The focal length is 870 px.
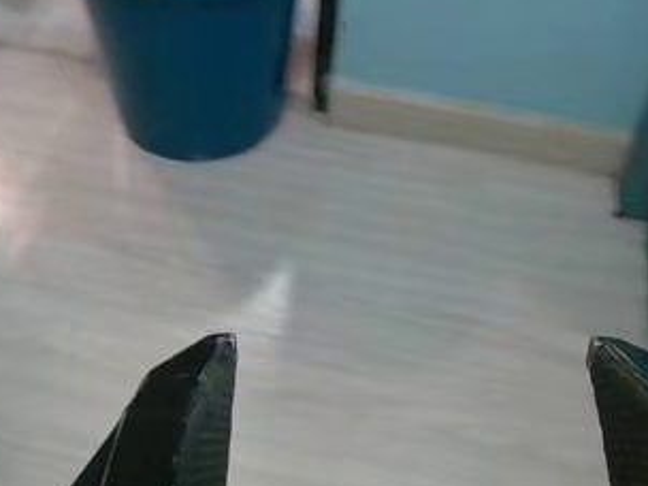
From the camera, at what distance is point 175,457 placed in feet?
0.264

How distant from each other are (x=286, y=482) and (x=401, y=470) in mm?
116

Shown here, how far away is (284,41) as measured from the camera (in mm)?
1041

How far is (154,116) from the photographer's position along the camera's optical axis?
1.060 m

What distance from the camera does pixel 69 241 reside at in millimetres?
1027

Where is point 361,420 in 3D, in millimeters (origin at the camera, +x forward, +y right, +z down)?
(897, 39, 186)

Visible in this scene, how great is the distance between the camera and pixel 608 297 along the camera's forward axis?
3.367 feet

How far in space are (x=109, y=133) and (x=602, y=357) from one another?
43.32 inches

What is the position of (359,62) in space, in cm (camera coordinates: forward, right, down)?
(110.7, 4.5, -22.8)

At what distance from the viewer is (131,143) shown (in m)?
1.143

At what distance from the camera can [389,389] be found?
92.2 centimetres

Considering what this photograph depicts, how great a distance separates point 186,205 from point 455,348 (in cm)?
37.3

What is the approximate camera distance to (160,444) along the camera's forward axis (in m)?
0.083

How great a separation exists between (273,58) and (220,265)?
256 millimetres

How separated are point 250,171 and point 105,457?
1044mm

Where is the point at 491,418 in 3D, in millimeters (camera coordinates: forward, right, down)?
(909, 177, 187)

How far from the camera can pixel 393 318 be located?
98.1 cm

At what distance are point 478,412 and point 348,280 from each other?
0.216 meters
